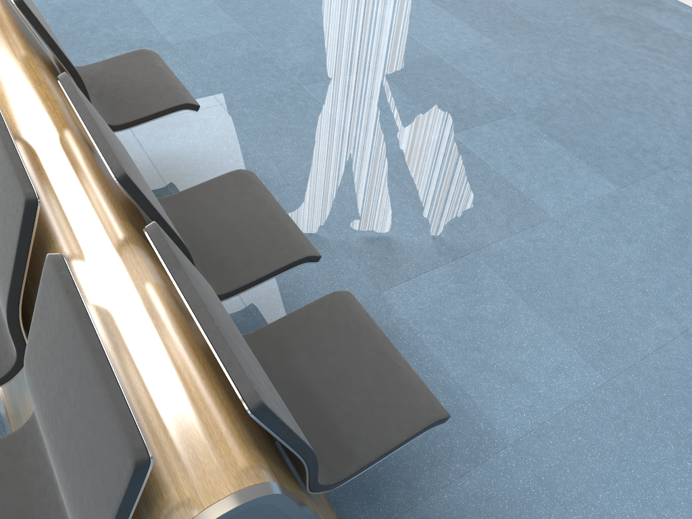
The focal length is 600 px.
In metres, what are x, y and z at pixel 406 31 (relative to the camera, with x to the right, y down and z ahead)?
(0.20, -0.74, 1.94)

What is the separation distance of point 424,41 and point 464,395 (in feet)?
8.72

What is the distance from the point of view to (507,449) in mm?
1932

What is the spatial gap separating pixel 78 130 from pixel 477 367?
1503 millimetres

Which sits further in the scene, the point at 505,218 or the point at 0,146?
the point at 505,218

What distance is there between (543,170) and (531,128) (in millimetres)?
389

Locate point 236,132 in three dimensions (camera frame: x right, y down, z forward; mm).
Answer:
(-549, -634, 2998)

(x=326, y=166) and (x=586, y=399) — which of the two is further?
(x=326, y=166)

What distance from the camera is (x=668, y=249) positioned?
2705 mm

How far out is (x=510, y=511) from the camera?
1789 millimetres

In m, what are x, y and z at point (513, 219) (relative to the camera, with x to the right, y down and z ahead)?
(0.77, -0.18, 2.74)

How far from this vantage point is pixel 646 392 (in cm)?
214

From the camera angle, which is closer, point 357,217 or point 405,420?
point 405,420

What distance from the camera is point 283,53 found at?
362 centimetres

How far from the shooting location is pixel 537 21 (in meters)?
4.34

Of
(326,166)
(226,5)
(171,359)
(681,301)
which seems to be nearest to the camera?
(171,359)

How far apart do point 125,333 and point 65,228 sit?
1.14ft

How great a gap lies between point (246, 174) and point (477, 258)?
3.42 ft

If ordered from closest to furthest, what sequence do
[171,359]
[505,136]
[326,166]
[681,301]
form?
[171,359], [326,166], [681,301], [505,136]

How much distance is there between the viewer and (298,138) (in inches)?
119

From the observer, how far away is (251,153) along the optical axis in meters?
2.89

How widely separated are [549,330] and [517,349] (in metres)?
0.18

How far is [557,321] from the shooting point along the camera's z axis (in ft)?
7.67
